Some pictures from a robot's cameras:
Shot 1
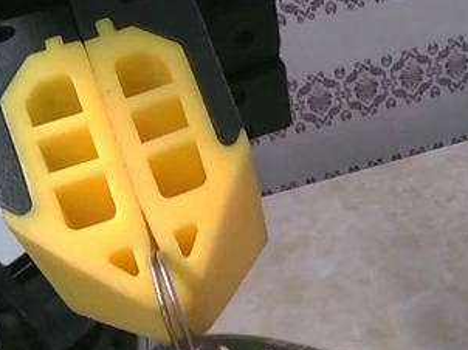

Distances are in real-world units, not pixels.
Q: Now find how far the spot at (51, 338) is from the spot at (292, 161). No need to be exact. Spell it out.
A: Forty-four centimetres
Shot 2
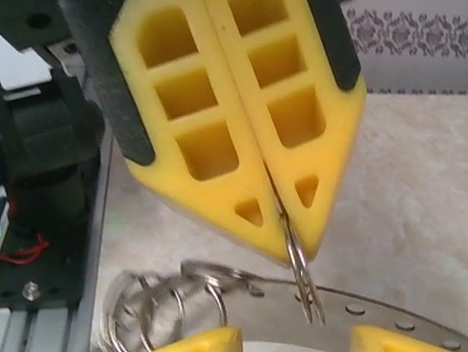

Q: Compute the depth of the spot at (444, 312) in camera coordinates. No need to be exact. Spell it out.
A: Forty-three centimetres
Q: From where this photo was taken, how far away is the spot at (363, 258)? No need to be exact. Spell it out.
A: Forty-seven centimetres
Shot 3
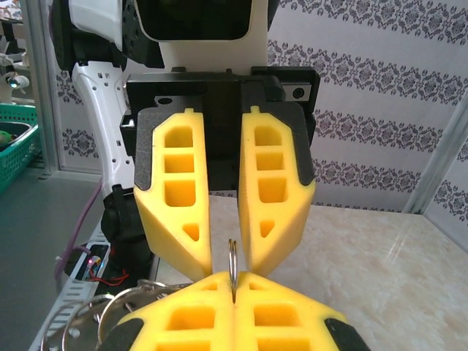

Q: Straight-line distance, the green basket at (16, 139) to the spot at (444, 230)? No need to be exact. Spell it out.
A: One hundred six centimetres
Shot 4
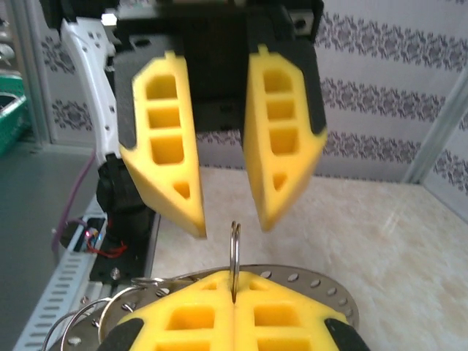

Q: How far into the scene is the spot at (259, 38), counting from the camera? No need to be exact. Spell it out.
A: Eleven centimetres
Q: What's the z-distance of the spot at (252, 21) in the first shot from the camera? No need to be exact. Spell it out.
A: Seventeen centimetres
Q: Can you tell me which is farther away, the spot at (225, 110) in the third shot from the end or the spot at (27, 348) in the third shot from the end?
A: The spot at (27, 348) in the third shot from the end
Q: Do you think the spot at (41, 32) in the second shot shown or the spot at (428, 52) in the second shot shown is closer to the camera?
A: The spot at (41, 32) in the second shot shown
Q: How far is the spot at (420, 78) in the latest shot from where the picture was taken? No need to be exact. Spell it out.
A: Seventy-one centimetres
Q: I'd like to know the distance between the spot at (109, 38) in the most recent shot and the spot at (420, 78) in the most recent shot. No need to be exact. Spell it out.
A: Eighty-one centimetres
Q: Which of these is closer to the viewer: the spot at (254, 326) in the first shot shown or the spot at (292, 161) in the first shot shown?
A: The spot at (254, 326) in the first shot shown
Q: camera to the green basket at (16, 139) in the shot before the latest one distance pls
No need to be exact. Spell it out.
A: Fifty-nine centimetres
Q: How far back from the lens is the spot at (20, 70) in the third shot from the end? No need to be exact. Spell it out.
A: Thirty-eight centimetres
